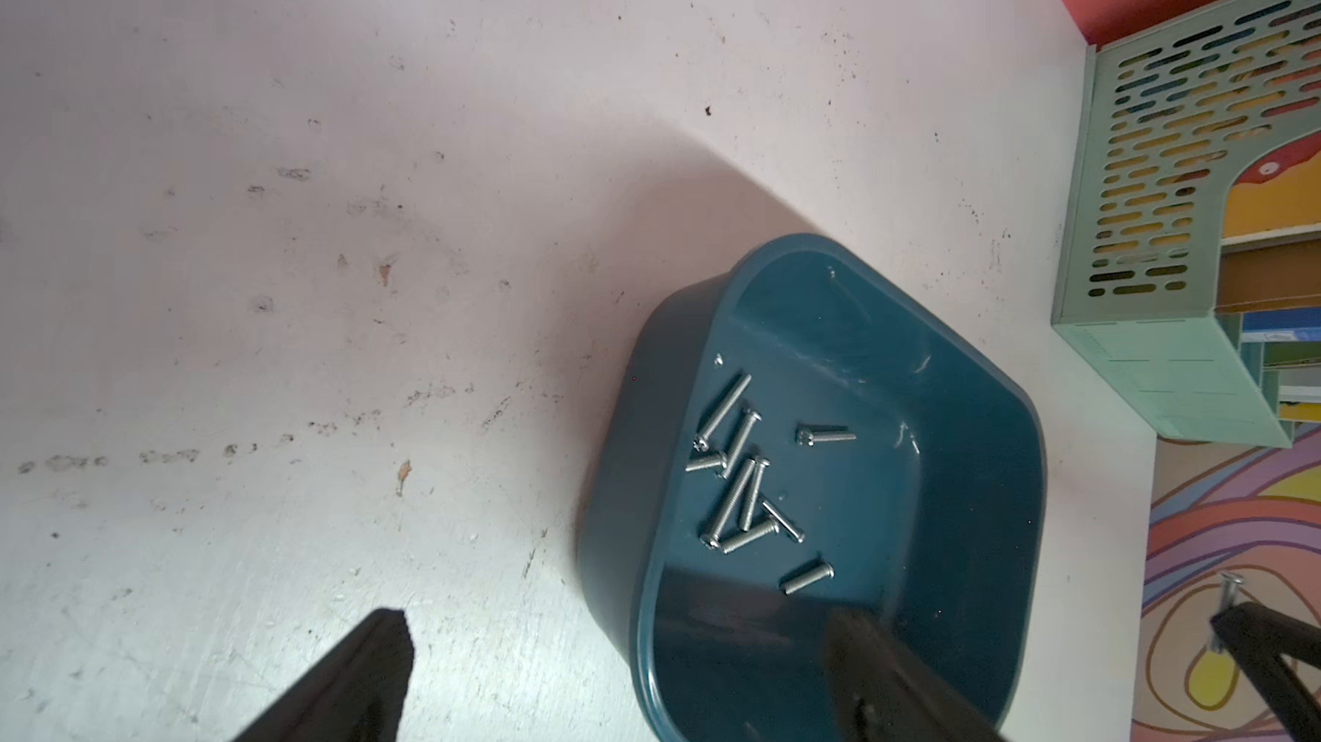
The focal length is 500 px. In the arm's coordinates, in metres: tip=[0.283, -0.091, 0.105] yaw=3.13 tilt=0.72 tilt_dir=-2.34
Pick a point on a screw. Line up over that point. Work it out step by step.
Screw: at (737, 389)
Where the gripper would land: (476, 518)
Gap right in the image: about 0.121 m
Gap up in the image: about 0.041 m
Image right, in the arm's axes = (cos(yaw), sin(yaw)) = (cos(3.13), sin(3.13)) = (-1.000, 0.012)
Image up, in the arm's axes = (-sin(yaw), cos(yaw)) = (-0.012, -1.000)
Move = gap right * image right + gap up * image up = 0.121 * (-1.000, 0.012) + 0.041 * (-0.012, -1.000) = (-0.121, -0.040) m
Goal = tip + move = (0.283, -0.091) + (-0.121, -0.040) = (0.162, -0.131) m
Length of the move = sqrt((-0.121)^2 + (-0.040)^2) = 0.127 m
Already lined up (within 0.02 m)? 0.127 >= 0.02, so no
